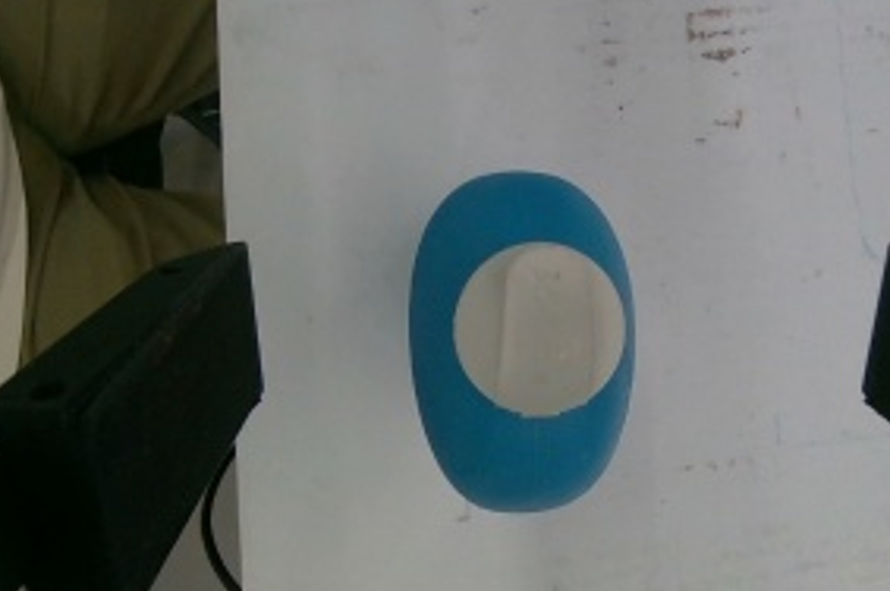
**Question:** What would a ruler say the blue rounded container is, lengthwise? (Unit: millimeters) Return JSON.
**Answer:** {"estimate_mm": 80}

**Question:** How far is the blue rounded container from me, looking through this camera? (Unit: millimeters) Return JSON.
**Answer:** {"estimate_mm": 151}

